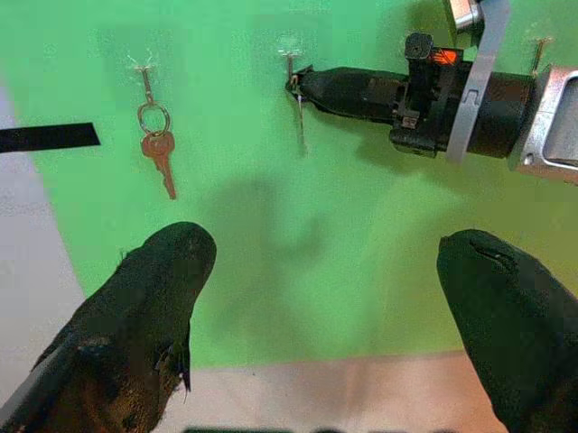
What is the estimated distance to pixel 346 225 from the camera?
0.32 m

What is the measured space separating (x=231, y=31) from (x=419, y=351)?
380mm

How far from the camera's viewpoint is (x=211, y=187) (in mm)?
295

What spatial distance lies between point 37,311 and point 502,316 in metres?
0.40

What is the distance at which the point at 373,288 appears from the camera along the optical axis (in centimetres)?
36.5

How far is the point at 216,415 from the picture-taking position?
452 millimetres

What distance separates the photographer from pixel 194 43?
0.24 meters

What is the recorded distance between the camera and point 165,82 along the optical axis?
0.829 feet

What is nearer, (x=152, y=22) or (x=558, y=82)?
(x=558, y=82)

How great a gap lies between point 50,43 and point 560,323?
0.968 feet

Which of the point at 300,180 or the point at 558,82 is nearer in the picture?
the point at 558,82

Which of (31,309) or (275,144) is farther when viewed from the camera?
(31,309)

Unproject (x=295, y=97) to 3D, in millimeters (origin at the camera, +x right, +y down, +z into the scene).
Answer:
(2, -85, 263)

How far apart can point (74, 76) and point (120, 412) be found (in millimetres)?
252

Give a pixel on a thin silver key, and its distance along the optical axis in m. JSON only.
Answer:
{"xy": [302, 125], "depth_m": 0.276}

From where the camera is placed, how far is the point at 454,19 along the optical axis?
0.637 ft

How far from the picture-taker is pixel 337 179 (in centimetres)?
30.0

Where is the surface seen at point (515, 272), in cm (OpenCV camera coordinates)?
(4.5, 1.1, 7.4)
